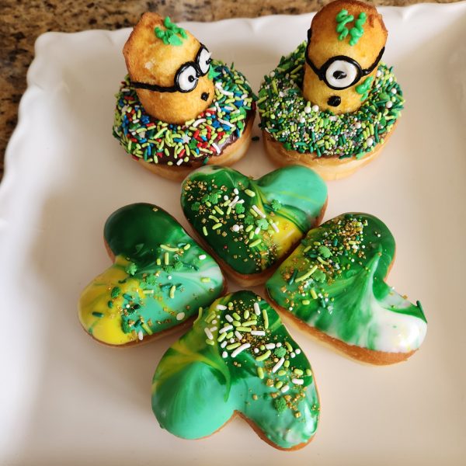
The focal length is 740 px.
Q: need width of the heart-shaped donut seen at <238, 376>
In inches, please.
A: 3.3 in or so.
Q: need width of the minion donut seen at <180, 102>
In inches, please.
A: 3.3 in or so.
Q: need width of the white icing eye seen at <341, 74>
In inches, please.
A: 0.7 in or so.
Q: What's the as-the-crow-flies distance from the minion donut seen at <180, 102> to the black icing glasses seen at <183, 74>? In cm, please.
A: Roughly 2.1 cm in a straight line.
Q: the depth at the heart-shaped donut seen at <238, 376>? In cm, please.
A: Looks like 38.6 cm.
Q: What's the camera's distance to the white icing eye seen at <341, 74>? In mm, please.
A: 413 mm.
